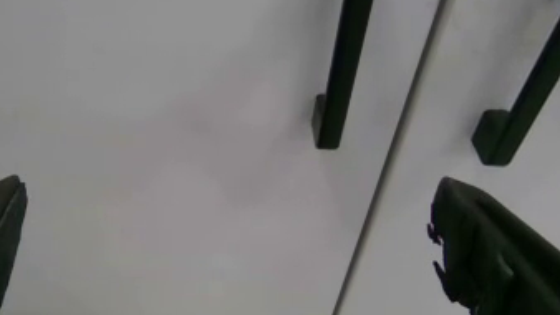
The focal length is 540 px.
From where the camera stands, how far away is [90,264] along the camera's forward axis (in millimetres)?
384

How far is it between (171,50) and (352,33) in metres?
0.088

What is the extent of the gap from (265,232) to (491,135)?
0.152 m

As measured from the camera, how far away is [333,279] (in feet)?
1.390

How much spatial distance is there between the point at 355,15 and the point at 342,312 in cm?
28.3

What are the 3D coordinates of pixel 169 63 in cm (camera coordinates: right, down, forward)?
(-5.7, -4.8, 27.8)

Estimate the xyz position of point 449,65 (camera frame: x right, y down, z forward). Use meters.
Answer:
(0.085, -0.046, 0.300)

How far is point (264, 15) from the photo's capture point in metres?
0.266

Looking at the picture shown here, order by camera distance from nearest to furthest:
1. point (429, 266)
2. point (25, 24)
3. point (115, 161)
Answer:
point (25, 24)
point (115, 161)
point (429, 266)

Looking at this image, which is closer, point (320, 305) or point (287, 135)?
point (287, 135)

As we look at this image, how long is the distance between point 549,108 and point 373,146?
94 millimetres

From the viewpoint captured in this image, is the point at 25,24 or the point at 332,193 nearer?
the point at 25,24

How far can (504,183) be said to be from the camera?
363 mm

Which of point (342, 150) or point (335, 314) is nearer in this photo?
point (342, 150)

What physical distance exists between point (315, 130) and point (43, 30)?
148 millimetres

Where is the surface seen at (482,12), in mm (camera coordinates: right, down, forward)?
(94, -68, 281)

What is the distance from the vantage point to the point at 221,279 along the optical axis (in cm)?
41.0

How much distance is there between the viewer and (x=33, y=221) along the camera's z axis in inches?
13.65

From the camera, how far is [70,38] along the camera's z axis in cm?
26.1

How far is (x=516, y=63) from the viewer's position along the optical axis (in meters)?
0.305

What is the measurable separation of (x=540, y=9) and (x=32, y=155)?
27.9 centimetres

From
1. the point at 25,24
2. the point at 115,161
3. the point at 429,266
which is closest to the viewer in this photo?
the point at 25,24

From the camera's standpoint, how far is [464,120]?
1.075ft
